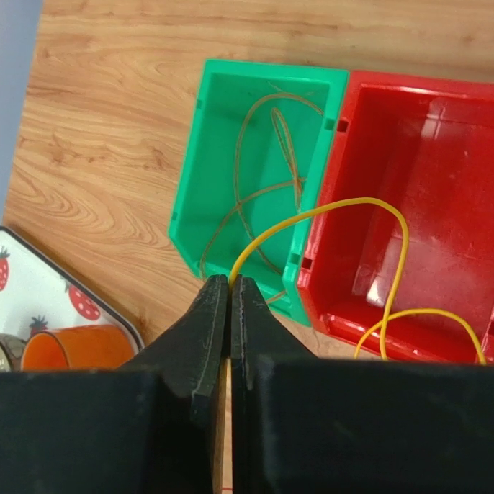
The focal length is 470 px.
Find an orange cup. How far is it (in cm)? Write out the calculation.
Pixel: (92, 345)
Edge pixels: (24, 350), (130, 345)
Size in the image = √((130 - 24)² + (350 - 345)²) = 106 px
True size ≈ 10.6 cm
Depth = focal length × true size / size in the image = 470 × 10.6 / 106 = 47.0 cm
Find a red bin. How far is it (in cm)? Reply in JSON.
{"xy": [451, 147], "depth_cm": 32.1}
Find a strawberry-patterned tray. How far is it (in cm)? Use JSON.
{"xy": [31, 300], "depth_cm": 62.4}
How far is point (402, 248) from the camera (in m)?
0.328
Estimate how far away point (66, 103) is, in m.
0.592
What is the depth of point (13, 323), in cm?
65.0
